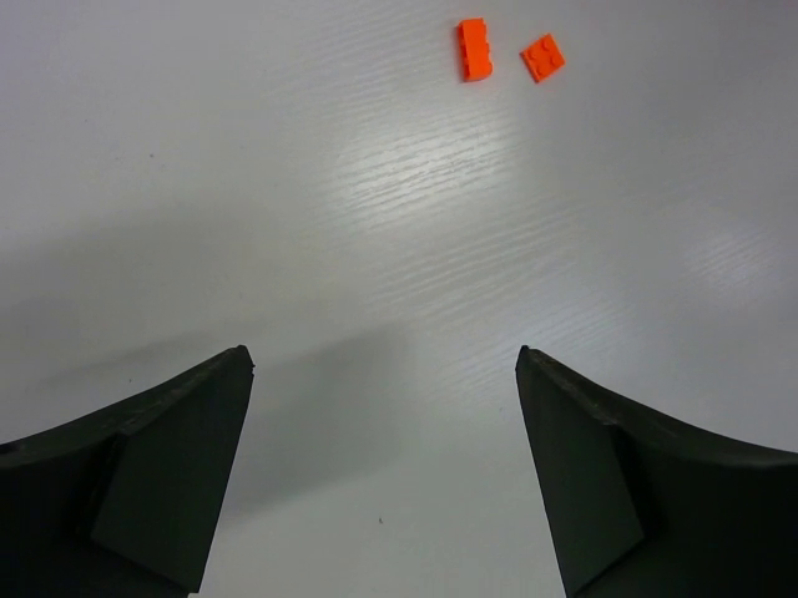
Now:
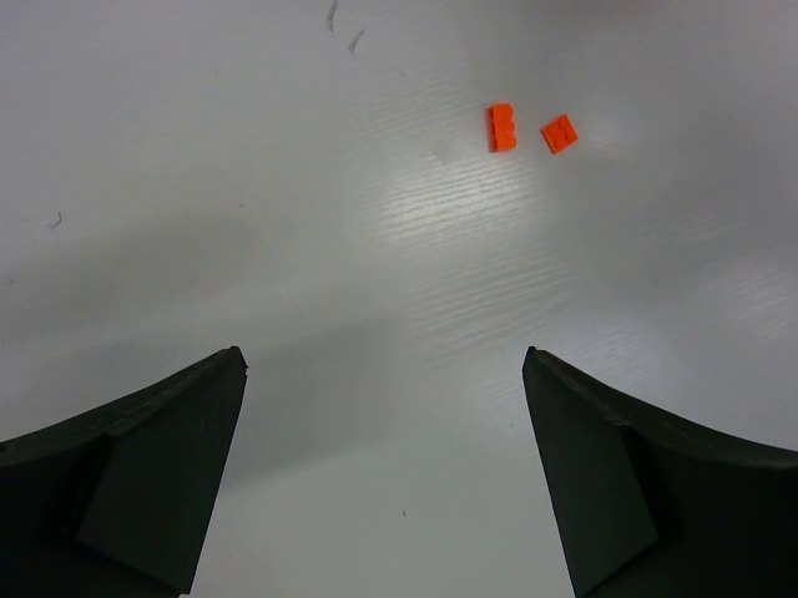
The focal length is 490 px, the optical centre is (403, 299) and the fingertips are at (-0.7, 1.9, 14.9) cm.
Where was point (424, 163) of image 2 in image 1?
[386, 99]
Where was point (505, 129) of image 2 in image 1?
[479, 53]
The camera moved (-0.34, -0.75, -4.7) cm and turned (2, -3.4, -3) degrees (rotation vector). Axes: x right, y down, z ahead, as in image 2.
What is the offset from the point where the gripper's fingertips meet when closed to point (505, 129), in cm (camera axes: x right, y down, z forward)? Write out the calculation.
Same point in image 1: (479, 53)
Lens distortion: small
Without the rotation = (479, 53) rotated by (-2, 3.4, 3) degrees = (520, 76)
Disparity in y = 76 - 129 = -53 px
Pixels from centre = 76 - 299 = -223 px
Depth = (focal length * move down - pixels from centre * move ahead) / disparity = (490 * (-0.75) - (-223) * (-4.7)) / (-53) = (-367.5 - 1048.1) / (-53) = -1415.6 / (-53) = 26.7 cm
Right of the camera = (x - centre x) * depth / focal length = (505 - 403) * 26.7 / 490 = 5.6 cm
Down from the camera = (y - centre y) * depth / focal length = (129 - 299) * 26.7 / 490 = -9.3 cm
Offset = (right, down, depth) - fingertips = (5.6, -9.3, 26.7) - (-0.7, 1.9, 14.9) = (6.3, -11.2, 11.8) cm
Between the fingers? no
